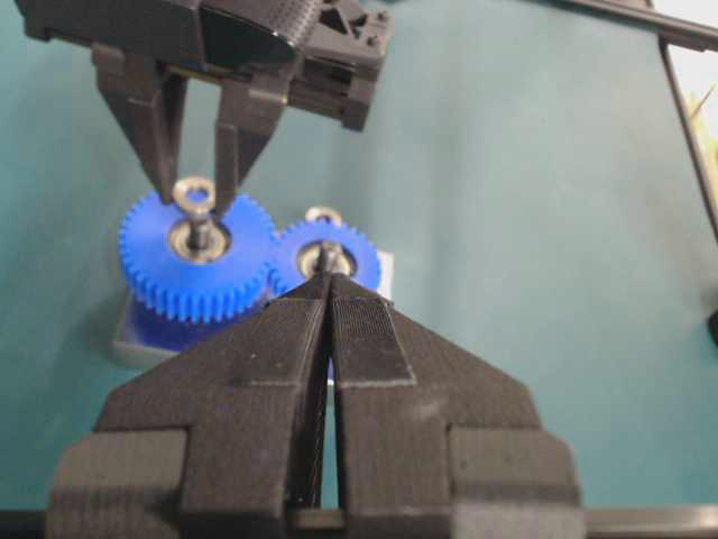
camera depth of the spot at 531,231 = 529 mm.
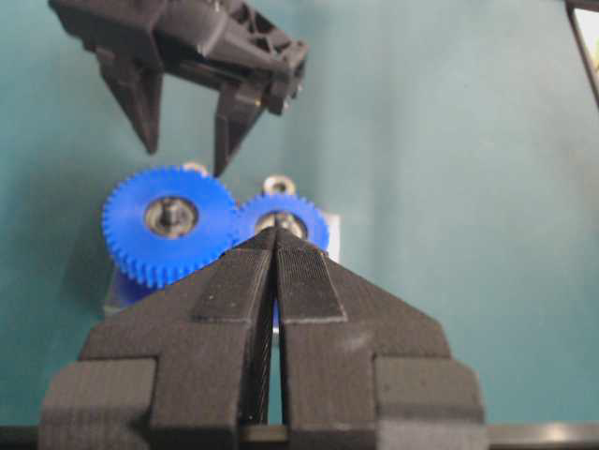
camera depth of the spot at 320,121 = 535 mm.
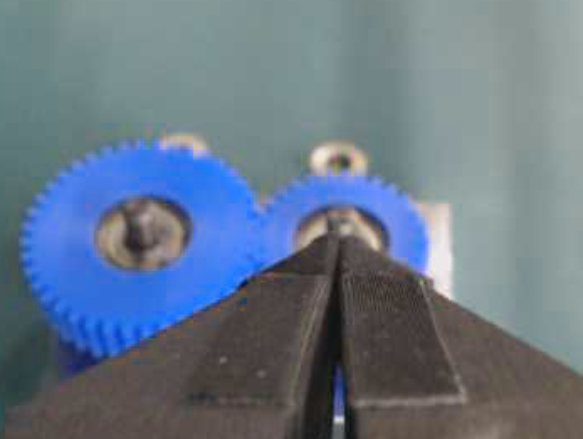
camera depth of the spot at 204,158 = 398 mm.
